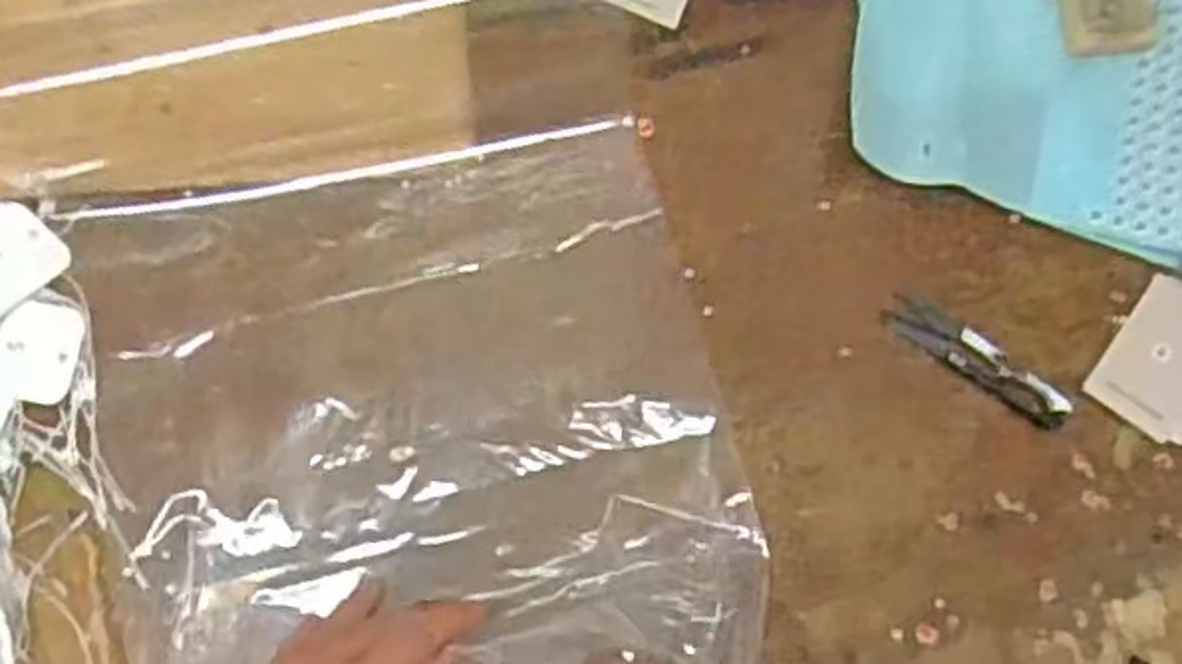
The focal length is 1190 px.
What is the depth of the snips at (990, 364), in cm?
60.5
